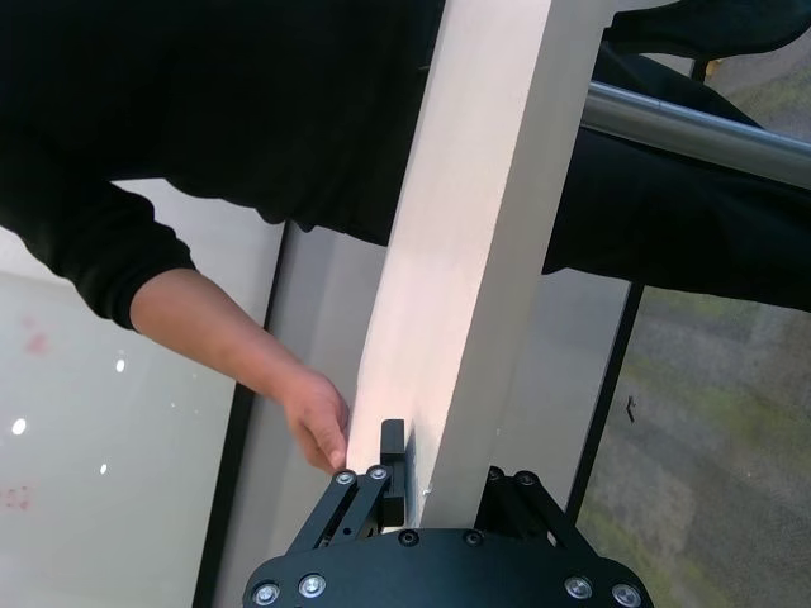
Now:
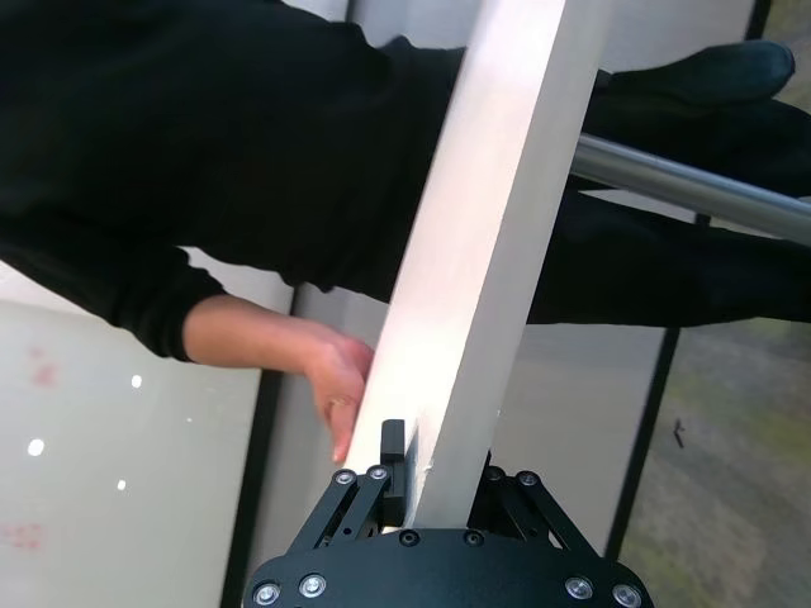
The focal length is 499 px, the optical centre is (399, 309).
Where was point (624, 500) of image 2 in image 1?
[581, 473]
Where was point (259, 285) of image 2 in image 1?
[241, 266]
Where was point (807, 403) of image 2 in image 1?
[735, 376]
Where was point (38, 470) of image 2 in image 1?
[27, 446]
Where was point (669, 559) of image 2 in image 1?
[619, 523]
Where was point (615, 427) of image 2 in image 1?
[574, 404]
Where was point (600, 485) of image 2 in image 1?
[559, 459]
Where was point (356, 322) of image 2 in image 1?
[333, 302]
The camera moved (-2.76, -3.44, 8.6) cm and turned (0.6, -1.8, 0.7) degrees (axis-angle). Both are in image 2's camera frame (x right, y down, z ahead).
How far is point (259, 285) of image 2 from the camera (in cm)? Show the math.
In image 1: (241, 266)
Lens distortion: small
Without the rotation = (241, 266) rotated by (-0.6, 1.8, -0.7) degrees = (258, 273)
Parallax in y = 273 - 285 = -12 px
Pixels from centre = 273 - 309 = -36 px
Depth = (focal length · move down - pixels from centre · move ahead) / parallax = (499 · (-3.44) - (-36) · 8.6) / (-12) = (-1716.56 - (-309.6)) / (-12) = -1406.96 / (-12) = 117.2 cm
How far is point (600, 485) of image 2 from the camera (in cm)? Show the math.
In image 1: (559, 459)
Lens distortion: small
Without the rotation = (559, 459) rotated by (-0.6, 1.8, -0.7) degrees = (579, 464)
Parallax in x = 579 - 600 = -21 px
Pixels from centre = 579 - 399 = 180 px
Depth = (focal length · move right - pixels from centre · move ahead) / parallax = (499 · (-2.76) - 180 · 8.6) / (-21) = (-1377.24 - 1548) / (-21) = -2925.24 / (-21) = 139.3 cm
